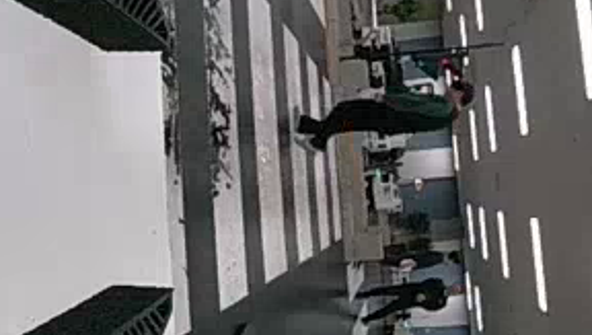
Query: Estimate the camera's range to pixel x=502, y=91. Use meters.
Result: Roughly 7.11 m.
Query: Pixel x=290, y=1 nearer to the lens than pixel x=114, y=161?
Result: Nope
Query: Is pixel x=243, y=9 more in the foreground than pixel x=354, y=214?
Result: Yep
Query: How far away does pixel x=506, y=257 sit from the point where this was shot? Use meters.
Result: Estimated at 7.75 m.
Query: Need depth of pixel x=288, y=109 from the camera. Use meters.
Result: The camera is 4.15 m from pixel x=288, y=109.
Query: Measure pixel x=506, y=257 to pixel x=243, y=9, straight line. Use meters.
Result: Around 6.77 m.
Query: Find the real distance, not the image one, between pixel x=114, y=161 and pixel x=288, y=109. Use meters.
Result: The distance is about 3.69 m.
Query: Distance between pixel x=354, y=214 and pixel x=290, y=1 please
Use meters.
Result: roughly 3.59 m
